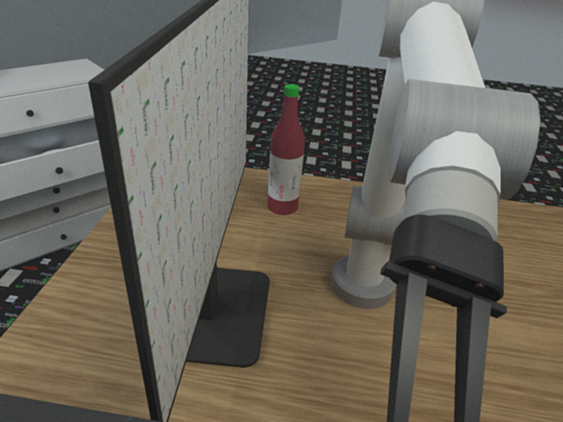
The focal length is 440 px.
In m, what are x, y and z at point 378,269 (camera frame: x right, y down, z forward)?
(0.176, 0.107, 0.797)

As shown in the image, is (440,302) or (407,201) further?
(440,302)

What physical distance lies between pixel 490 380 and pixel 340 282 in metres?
0.290

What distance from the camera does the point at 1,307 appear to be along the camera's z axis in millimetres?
1814

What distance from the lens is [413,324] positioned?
0.907ft

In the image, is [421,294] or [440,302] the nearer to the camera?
[421,294]

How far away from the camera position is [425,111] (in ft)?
1.166

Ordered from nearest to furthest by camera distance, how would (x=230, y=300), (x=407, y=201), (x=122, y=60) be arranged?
(x=122, y=60) < (x=407, y=201) < (x=230, y=300)

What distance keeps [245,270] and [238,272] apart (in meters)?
0.015

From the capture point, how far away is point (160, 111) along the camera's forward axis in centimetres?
34.8

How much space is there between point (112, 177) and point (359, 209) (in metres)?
0.509

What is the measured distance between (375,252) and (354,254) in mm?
42

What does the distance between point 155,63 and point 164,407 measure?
1.104 ft

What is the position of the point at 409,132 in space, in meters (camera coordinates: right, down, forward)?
(0.104, -0.064, 0.356)

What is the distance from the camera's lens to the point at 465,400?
0.259 metres

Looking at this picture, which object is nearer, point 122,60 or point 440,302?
point 122,60

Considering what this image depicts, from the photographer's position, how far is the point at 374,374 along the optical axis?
0.703m

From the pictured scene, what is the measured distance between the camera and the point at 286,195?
1024 mm

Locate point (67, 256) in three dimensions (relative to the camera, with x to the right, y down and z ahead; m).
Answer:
(-1.022, 0.217, 2.097)

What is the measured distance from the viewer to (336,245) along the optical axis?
0.971m

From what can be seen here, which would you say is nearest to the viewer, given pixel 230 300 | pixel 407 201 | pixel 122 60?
pixel 122 60

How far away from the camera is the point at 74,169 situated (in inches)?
68.85

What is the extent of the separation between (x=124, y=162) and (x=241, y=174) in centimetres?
62.0
